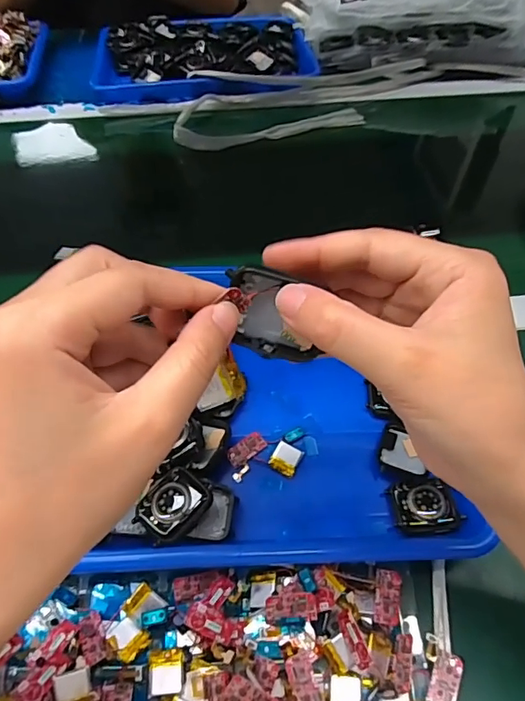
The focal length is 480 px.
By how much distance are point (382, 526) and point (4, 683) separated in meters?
0.239

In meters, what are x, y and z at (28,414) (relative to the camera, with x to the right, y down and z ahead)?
(-0.064, 0.017, 0.131)

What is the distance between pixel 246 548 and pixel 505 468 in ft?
0.629

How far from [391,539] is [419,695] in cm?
8.3

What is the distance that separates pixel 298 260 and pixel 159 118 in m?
0.595

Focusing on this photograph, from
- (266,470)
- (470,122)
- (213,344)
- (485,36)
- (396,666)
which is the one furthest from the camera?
(470,122)

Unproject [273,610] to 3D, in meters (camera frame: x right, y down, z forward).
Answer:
(0.007, 0.150, 0.277)

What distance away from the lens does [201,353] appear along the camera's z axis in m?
0.161

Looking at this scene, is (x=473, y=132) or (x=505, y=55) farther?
(x=473, y=132)

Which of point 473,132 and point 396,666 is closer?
point 396,666

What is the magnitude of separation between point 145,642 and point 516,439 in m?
0.239

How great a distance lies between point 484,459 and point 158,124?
673 mm

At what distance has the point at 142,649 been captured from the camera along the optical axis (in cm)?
27.9

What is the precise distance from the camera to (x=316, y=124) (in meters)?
0.659

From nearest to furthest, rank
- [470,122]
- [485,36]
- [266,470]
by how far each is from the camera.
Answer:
[266,470] < [485,36] < [470,122]

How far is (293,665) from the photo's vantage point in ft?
0.883

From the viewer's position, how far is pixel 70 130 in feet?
3.121

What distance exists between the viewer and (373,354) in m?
0.164

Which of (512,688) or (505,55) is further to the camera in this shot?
(505,55)

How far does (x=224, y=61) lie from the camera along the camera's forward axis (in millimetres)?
692

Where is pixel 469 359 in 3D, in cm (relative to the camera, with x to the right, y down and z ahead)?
(7.3, 0.3, 16.8)

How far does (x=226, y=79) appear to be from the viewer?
0.673 m

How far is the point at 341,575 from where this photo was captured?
0.292m
